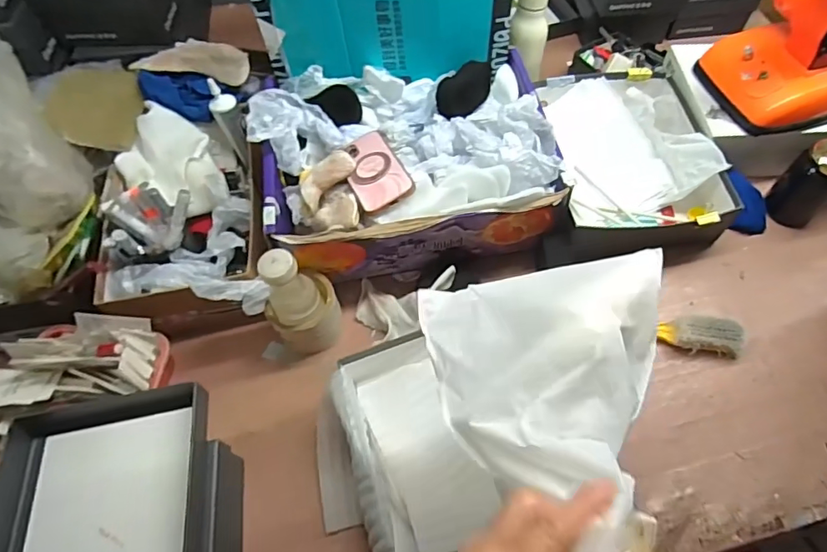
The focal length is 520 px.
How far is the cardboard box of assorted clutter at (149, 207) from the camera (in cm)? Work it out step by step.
Endpoints: (166, 108), (166, 332)
Real size ≈ 31.7 cm
Size in the image = 332 − 108 = 224 px
Depth = focal length × real size ÷ size in the image = 520 × 31.7 ÷ 224 = 73.6 cm
